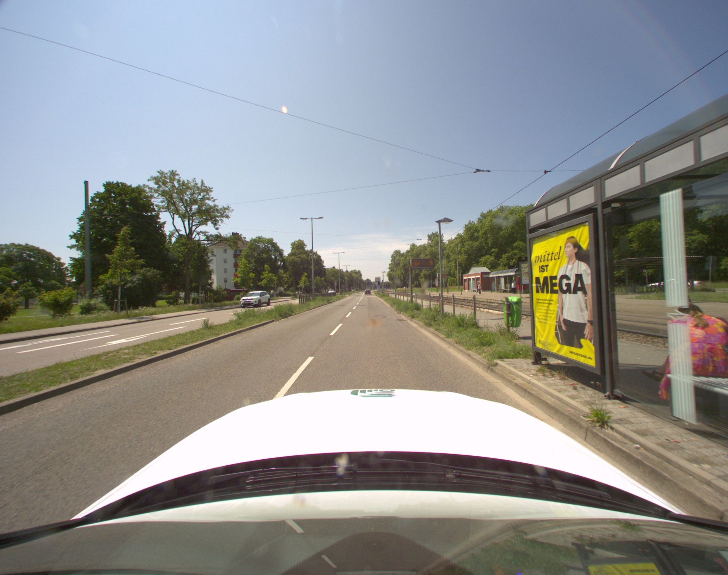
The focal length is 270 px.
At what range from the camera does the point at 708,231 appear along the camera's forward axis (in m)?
43.1

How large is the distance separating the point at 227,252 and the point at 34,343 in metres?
71.2

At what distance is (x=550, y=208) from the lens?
3.90m

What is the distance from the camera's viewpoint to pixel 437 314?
10864mm

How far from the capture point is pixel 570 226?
3.52m

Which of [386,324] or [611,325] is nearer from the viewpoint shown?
[611,325]

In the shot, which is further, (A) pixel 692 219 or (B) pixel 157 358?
(A) pixel 692 219

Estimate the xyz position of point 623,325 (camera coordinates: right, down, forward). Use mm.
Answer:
(8316, 1269, 8916)

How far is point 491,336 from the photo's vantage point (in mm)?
6418

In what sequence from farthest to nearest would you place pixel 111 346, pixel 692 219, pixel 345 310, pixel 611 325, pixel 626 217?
pixel 692 219
pixel 345 310
pixel 111 346
pixel 626 217
pixel 611 325

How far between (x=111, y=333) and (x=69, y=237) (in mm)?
26159

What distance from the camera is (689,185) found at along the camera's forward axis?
11.5 feet

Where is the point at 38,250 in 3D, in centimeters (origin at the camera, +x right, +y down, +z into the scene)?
(-6968, -733, 5738)

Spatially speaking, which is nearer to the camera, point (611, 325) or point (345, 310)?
point (611, 325)

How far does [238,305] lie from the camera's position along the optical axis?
111ft

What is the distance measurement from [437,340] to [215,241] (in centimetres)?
3303

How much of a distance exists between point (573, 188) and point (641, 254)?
5993 centimetres

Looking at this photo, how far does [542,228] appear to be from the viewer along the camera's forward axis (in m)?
4.48

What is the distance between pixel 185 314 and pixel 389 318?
1699 cm

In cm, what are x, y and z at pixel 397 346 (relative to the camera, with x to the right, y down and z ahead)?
(74, 158, 713)

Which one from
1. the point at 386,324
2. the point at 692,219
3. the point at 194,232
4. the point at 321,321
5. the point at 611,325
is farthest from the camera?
the point at 692,219

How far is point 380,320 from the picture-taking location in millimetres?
13612

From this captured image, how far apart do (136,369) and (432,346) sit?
6.49 m
